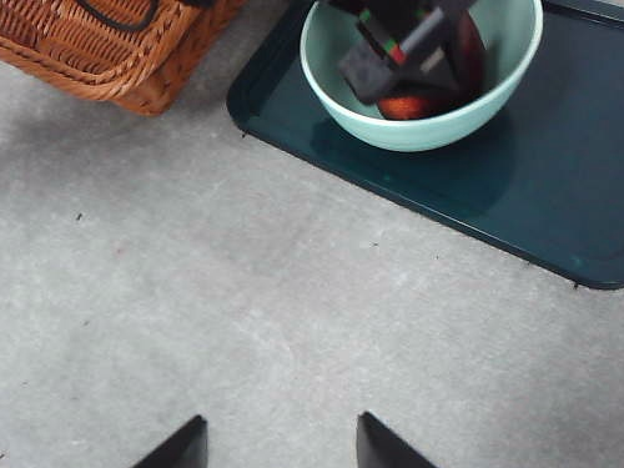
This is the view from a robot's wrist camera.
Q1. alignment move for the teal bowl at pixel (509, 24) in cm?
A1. right: 11.9 centimetres, up: 9.8 centimetres

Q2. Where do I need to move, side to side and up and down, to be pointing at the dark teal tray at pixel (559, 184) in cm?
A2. right: 14.7 centimetres, up: 2.0 centimetres

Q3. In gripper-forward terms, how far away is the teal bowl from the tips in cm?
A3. approx. 22.1 centimetres

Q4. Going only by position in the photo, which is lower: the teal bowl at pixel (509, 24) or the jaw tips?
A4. the jaw tips

